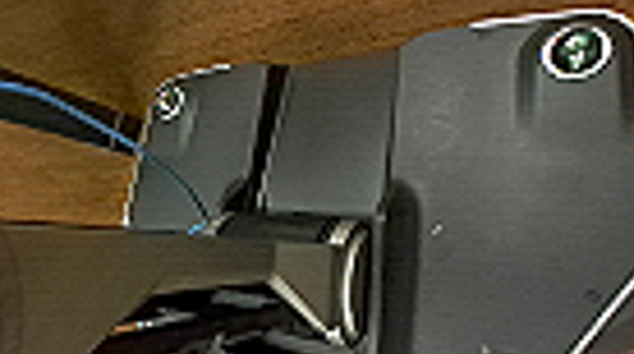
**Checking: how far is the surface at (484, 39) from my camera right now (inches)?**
I'd estimate 18.7 in.

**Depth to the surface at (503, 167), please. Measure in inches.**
Roughly 17.1 in.

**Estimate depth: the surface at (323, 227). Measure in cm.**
About 40.5 cm from the camera.

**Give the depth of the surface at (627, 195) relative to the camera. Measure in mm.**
388 mm.

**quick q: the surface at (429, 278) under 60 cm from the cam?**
Yes.

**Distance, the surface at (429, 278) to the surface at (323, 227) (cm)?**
The distance is about 12.0 cm.

